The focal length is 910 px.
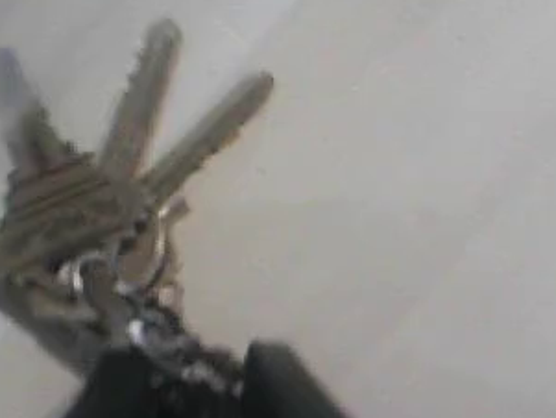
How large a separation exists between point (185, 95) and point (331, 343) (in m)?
0.08

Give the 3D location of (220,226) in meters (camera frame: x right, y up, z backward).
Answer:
(-0.015, -0.005, -0.243)

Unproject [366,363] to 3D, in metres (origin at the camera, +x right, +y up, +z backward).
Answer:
(0.023, -0.040, -0.236)

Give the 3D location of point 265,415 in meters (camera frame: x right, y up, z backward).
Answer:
(-0.001, -0.022, -0.099)

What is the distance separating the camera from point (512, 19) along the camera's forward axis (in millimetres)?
237

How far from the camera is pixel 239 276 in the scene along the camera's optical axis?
24.1 centimetres

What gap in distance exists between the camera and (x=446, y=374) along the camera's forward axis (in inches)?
9.23

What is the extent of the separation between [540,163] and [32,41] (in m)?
0.14

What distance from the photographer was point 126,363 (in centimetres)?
11.6

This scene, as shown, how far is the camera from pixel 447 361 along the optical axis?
0.23 metres

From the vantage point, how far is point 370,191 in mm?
239

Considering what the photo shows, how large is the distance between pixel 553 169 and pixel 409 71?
1.70 inches

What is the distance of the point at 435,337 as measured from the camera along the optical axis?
23.5 centimetres

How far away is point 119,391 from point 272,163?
14.4 centimetres

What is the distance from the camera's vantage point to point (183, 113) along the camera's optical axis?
0.797 ft

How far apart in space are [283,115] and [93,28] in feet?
0.19

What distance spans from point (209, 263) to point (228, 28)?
0.207 ft

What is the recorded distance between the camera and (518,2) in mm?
237
